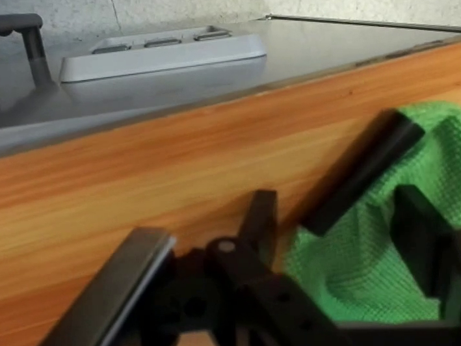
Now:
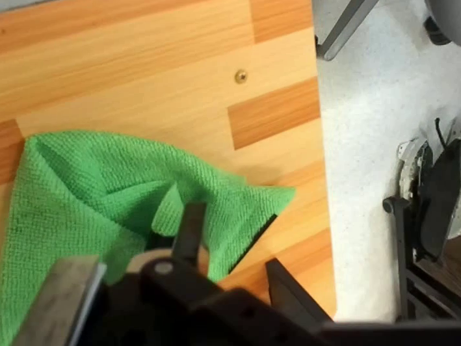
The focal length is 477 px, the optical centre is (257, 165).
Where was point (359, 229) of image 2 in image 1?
out of view
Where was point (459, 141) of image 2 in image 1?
out of view
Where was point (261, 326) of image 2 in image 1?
on the gripper
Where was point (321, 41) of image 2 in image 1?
out of view
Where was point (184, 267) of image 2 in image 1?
on the gripper
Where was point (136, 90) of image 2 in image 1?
out of view
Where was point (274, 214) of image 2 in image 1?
out of view
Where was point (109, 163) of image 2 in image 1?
hidden
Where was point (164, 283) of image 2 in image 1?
on the gripper
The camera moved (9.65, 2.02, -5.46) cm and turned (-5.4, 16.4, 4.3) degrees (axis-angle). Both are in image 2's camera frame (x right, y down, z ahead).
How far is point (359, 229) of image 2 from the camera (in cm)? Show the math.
Same point in image 1: out of view, so can't triangulate
Estimated depth ≈ 124.4 cm
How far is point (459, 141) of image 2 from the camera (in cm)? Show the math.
Same point in image 1: out of view, so can't triangulate
Estimated depth ≈ 116.4 cm
